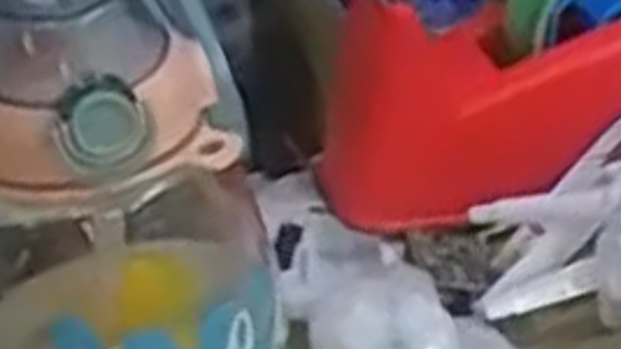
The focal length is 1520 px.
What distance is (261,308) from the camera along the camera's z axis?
0.519 metres

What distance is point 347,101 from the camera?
1.994 feet

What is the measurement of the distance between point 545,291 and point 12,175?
20.0 cm

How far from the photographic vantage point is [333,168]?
61.5 cm

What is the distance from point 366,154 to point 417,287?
8.9cm

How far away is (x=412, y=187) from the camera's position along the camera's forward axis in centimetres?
61.7

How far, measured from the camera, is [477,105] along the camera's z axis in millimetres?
604

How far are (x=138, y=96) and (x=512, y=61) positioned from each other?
198mm

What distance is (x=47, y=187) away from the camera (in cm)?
47.9

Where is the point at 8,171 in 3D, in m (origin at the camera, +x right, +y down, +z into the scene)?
(-0.094, -0.001, 0.476)

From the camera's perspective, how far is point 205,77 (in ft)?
1.650

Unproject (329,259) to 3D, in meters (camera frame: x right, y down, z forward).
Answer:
(0.008, 0.035, 0.622)

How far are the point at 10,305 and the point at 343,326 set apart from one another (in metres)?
0.125

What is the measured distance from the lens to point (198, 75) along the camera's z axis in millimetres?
498

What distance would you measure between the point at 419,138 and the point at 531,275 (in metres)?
0.079

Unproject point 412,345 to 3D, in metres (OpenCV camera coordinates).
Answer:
(0.035, 0.058, 0.514)

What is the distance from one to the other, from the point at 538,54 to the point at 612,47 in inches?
1.16

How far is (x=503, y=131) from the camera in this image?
61.1cm
